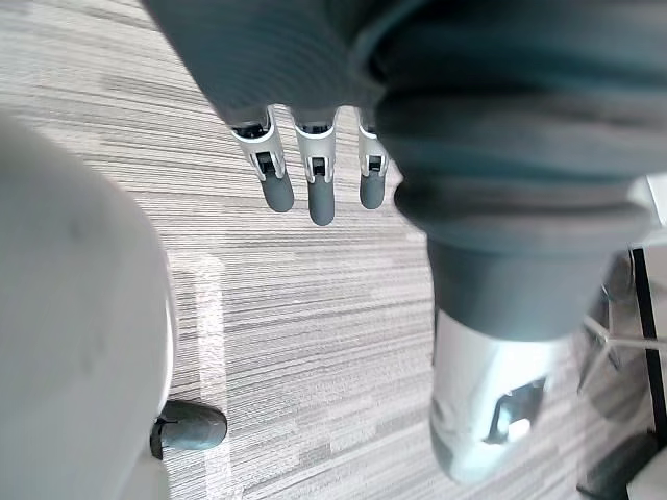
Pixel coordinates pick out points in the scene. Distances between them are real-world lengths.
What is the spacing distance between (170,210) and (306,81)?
0.519m

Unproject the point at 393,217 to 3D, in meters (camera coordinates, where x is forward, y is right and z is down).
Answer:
(0.765, 0.124, -0.099)

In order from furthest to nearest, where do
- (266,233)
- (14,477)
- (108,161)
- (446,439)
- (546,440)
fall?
1. (546,440)
2. (266,233)
3. (108,161)
4. (14,477)
5. (446,439)

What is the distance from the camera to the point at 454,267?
0.060m

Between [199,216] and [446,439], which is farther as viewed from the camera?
[199,216]

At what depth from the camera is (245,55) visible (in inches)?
2.53

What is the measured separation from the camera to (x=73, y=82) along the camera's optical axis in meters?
0.457

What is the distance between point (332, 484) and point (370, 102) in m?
0.743

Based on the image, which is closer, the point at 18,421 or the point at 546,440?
the point at 18,421

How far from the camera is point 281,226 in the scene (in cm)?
61.0

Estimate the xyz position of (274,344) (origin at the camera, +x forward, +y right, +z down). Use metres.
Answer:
(0.586, -0.127, 0.161)

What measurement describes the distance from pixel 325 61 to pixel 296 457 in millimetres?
679

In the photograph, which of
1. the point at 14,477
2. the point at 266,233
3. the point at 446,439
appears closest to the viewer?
the point at 446,439

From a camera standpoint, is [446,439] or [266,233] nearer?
[446,439]

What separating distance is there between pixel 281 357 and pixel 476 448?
0.553m

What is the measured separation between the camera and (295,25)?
0.190ft

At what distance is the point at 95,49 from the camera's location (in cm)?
47.3

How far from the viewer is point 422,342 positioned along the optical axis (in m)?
0.786

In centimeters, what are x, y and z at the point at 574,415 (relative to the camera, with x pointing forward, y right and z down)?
(116.7, 86.2, 58.6)

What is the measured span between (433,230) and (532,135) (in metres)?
0.021

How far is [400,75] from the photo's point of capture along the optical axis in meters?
0.051

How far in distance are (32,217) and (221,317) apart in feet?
1.349

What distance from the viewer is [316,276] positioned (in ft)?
2.105
